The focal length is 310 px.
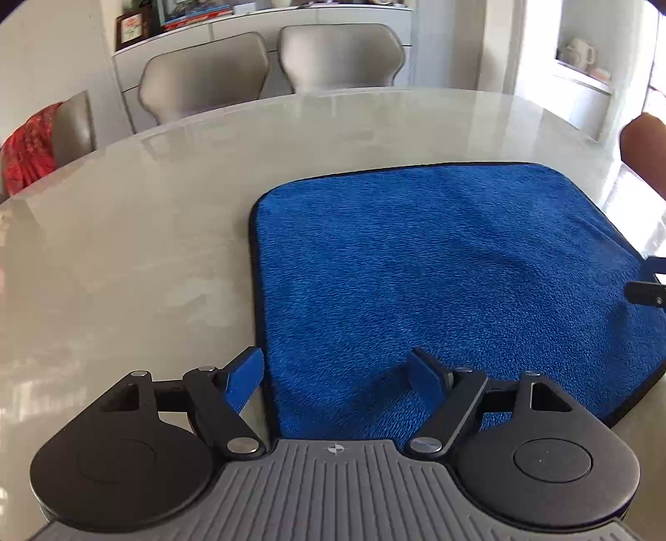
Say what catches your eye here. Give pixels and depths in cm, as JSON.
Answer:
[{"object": "blue towel", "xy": [437, 258], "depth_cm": 20.6}, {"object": "pale glossy table", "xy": [146, 250], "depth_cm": 23.0}]

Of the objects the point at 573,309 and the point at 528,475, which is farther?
the point at 573,309

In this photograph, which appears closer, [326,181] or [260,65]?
[326,181]

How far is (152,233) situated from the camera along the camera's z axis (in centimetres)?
24.5

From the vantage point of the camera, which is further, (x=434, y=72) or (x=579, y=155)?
(x=434, y=72)

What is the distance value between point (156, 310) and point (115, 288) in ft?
0.18

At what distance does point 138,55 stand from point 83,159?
771 mm

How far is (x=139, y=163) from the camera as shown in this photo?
1.162 feet

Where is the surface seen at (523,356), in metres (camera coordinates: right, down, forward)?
(0.109, 0.044, 0.155)

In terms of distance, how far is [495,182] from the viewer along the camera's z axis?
0.27 meters

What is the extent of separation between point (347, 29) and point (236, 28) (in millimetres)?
416

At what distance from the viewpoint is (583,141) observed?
1.396ft

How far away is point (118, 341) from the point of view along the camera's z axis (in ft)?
0.56

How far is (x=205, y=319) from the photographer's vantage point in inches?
7.25

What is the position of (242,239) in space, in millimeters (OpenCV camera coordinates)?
(-72, -31, 232)

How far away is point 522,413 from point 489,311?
0.397 ft

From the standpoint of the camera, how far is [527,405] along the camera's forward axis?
2.67 inches

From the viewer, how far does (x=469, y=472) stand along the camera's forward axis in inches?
1.94
